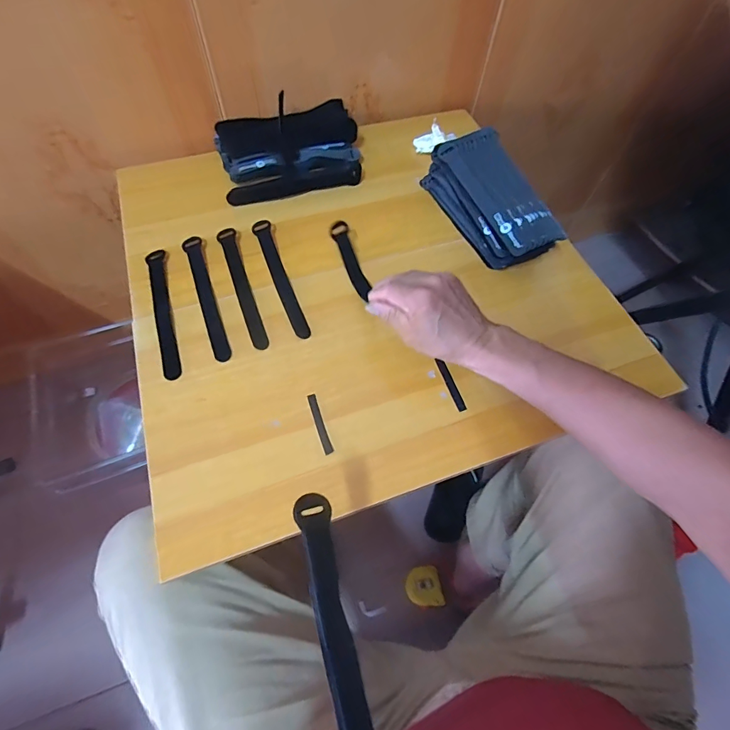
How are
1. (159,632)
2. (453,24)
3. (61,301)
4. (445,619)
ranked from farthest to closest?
(61,301) → (445,619) → (453,24) → (159,632)

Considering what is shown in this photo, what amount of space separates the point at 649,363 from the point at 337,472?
1.345ft

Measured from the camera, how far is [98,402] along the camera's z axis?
0.94 meters

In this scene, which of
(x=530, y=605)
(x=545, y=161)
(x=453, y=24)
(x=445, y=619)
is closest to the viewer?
(x=530, y=605)

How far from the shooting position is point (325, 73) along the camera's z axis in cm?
62.4

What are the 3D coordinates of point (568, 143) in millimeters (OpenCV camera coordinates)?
(524, -571, 1046)

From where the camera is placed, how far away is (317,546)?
0.966ft

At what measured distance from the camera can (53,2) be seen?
1.539ft

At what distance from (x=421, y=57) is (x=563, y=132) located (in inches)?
22.66

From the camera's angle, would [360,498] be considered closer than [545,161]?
Yes

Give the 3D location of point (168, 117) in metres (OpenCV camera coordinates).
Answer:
(-0.287, -0.362, 0.592)

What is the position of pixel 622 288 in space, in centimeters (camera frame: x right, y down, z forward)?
(82.4, -24.4, 129.6)

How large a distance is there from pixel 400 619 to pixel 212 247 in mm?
730

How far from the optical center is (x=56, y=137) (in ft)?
1.87

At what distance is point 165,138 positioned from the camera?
0.62m

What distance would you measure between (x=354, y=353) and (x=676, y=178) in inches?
43.39

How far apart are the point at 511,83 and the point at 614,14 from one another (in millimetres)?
366

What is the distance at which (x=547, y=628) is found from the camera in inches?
16.80

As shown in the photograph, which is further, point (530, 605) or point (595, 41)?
point (595, 41)

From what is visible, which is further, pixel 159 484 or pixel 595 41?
pixel 595 41

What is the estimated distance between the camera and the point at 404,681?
1.439 ft

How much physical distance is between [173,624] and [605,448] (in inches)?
16.18

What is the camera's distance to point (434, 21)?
1.971ft
